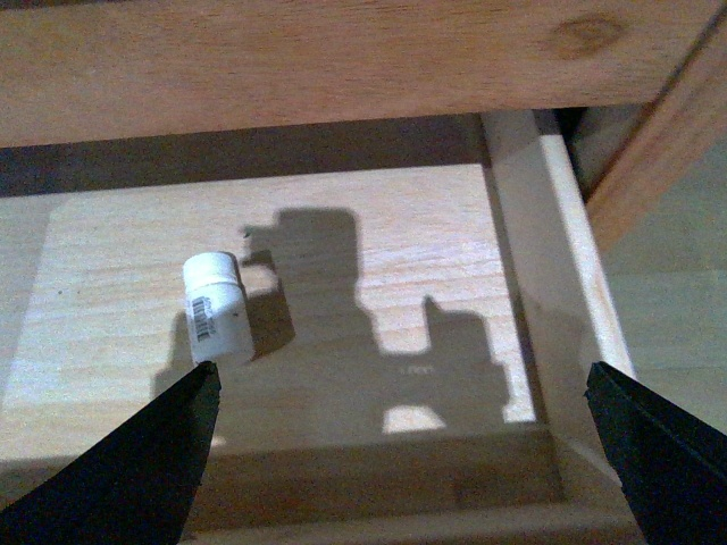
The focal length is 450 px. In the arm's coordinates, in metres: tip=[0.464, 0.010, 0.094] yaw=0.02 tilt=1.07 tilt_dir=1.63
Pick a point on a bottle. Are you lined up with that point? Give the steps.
Bottle: at (218, 324)
Going straight down, the gripper lands at: (394, 470)
Gap right in the picture ≈ -0.085 m
Gap up in the picture ≈ 0.061 m
Picture right, in the arm's axes = (cos(yaw), sin(yaw)) = (cos(0.02), sin(0.02)) = (1.000, 0.020)
Picture up, in the arm's axes = (-sin(yaw), cos(yaw)) = (-0.020, 1.000)
Move = gap right * picture right + gap up * picture up = -0.085 * (1.000, 0.020) + 0.061 * (-0.020, 1.000) = (-0.086, 0.059) m
New position = tip + move = (0.464, 0.010) + (-0.086, 0.059) = (0.378, 0.069) m
Length of the move = sqrt((-0.086)^2 + 0.059^2) = 0.104 m
Lined up (within 0.02 m)? 0.104 >= 0.02, so no
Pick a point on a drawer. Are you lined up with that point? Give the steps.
Drawer: at (433, 315)
Going straight down, the gripper lands at: (394, 470)
Gap right in the picture ≈ 0.023 m
Gap up in the picture ≈ 0.079 m
Picture right, in the arm's axes = (cos(yaw), sin(yaw)) = (cos(0.02), sin(0.02)) = (1.000, 0.020)
Picture up, in the arm's axes = (-sin(yaw), cos(yaw)) = (-0.020, 1.000)
Move = gap right * picture right + gap up * picture up = 0.023 * (1.000, 0.020) + 0.079 * (-0.020, 1.000) = (0.021, 0.079) m
New position = tip + move = (0.464, 0.010) + (0.021, 0.079) = (0.485, 0.089) m
Length of the move = sqrt(0.021^2 + 0.079^2) = 0.082 m
Lined up (within 0.02 m)? 0.082 >= 0.02, so no
